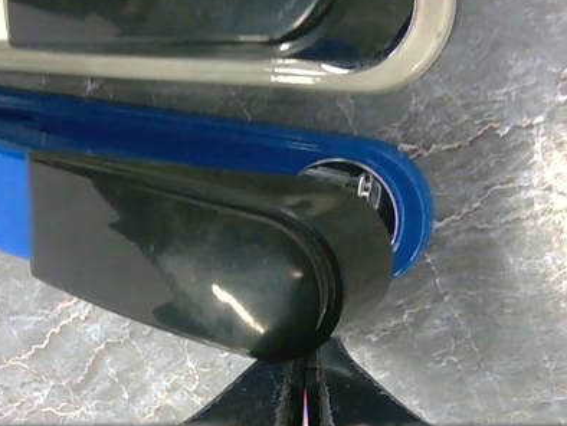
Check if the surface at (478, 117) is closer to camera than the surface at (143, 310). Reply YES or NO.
NO
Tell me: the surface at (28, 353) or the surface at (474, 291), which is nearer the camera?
surface at (474, 291)
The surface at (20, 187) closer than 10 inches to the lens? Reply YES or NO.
YES
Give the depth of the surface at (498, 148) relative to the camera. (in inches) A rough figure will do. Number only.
5
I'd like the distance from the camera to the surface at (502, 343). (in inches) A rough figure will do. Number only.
5
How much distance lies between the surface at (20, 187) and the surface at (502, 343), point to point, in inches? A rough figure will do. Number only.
5
